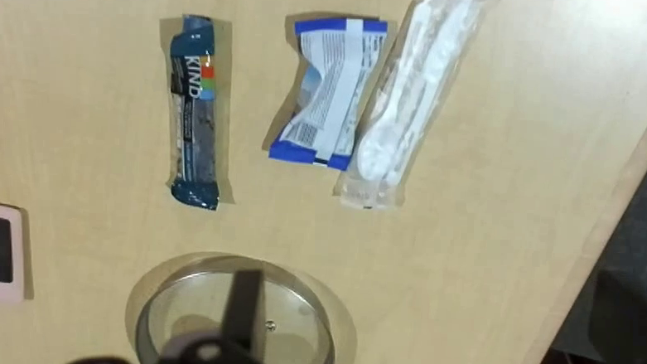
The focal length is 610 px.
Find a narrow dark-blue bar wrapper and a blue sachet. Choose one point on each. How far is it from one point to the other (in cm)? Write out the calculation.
Narrow dark-blue bar wrapper: pixel (194, 116), depth ≈ 50.8 cm
Blue sachet: pixel (333, 89), depth ≈ 48.2 cm
Difference in the image plane ≈ 11.7 cm
Depth difference = 50.8 - 48.2 = 2.6 cm
Distance = √(difference in the image plane² + depth difference²) = √(11.7² + 2.6²) = 12.0 cm
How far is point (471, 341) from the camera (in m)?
0.641
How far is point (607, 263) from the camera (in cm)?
92.4
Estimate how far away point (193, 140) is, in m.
0.519
